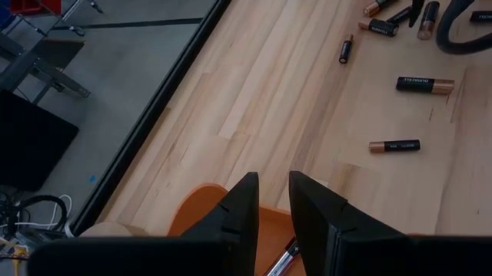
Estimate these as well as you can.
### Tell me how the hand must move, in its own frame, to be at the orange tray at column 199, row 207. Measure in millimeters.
54 to the left, 79 down, 94 forward

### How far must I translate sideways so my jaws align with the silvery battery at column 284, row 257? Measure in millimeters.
23 to the right

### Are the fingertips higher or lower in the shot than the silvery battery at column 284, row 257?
higher

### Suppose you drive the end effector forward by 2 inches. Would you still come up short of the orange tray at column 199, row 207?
yes

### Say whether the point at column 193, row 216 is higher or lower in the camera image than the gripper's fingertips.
lower

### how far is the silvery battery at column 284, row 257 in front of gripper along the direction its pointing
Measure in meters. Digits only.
0.080

